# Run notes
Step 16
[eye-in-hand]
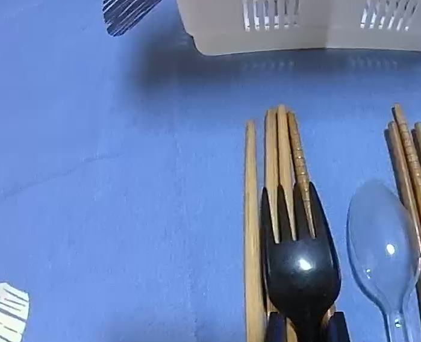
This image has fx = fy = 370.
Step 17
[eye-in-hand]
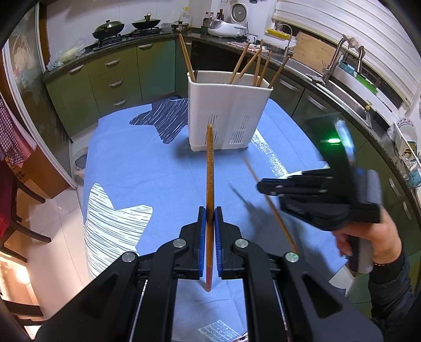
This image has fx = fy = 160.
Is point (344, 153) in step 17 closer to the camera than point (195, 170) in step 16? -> yes
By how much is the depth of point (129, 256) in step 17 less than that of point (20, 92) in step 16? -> 150 millimetres
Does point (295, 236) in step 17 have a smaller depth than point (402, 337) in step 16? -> no
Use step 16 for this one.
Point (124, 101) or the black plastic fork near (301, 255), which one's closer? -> the black plastic fork near (301, 255)
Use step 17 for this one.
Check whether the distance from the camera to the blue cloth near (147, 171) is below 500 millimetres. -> yes
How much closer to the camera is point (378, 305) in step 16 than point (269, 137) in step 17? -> 278 millimetres
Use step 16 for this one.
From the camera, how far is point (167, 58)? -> 196 millimetres
